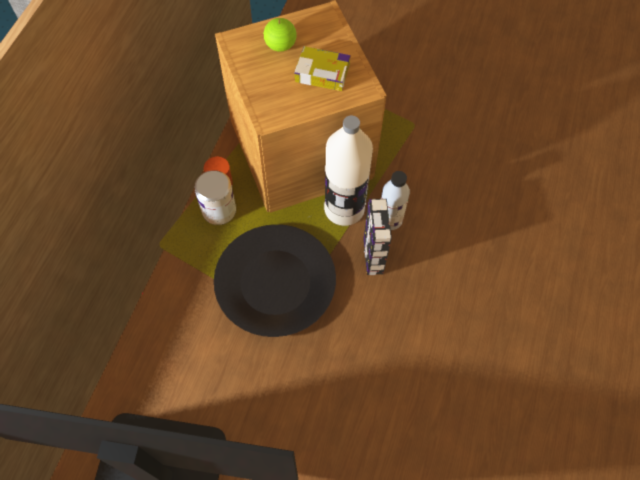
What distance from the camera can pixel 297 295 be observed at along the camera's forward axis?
1.382 meters

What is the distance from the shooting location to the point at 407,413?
1282 mm

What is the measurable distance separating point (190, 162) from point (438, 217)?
103.6 centimetres

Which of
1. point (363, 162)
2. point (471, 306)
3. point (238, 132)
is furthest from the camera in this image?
point (238, 132)

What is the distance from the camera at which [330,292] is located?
1368mm

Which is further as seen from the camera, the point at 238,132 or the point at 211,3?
the point at 211,3

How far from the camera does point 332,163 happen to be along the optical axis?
4.156 ft

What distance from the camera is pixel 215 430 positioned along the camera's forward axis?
49.41 inches

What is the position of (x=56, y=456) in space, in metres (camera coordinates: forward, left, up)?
(1.895, 0.741, -0.609)

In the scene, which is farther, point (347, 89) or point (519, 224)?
point (519, 224)

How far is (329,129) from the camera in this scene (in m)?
1.280

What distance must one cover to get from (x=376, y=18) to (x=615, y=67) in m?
0.606

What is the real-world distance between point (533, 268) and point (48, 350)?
3.830 feet

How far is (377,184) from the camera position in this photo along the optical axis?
1.509m

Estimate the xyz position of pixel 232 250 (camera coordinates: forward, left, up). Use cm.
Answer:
(141.1, 18.3, -2.2)

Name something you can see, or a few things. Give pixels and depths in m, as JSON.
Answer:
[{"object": "box", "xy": [377, 236], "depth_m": 1.259}]

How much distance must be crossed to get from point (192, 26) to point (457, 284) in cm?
108.5

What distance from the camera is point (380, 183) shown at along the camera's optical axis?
1.510 metres
